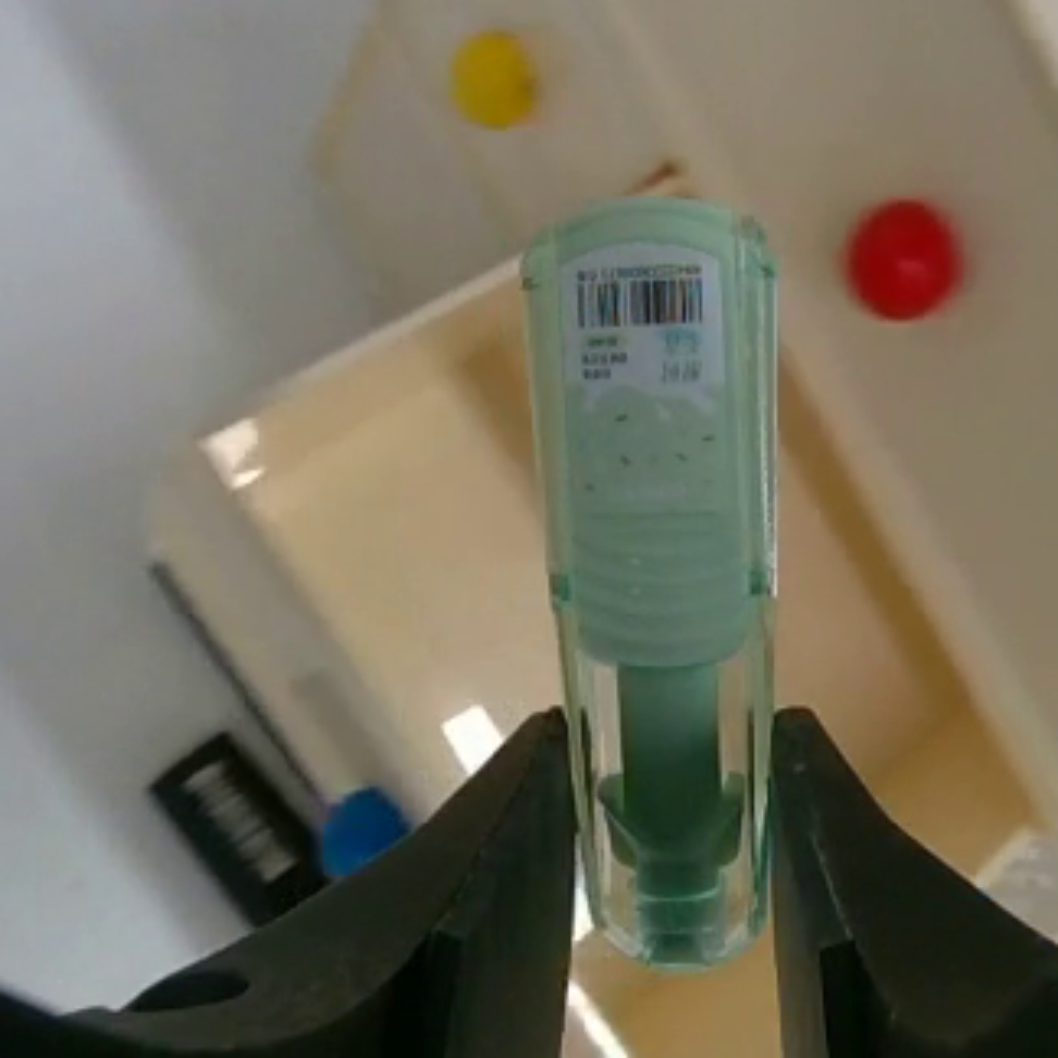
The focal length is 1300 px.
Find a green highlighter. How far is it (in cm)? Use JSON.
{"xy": [654, 351], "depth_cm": 12.9}
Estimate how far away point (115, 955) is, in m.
0.311
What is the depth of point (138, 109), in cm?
34.9
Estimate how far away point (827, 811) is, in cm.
11.0
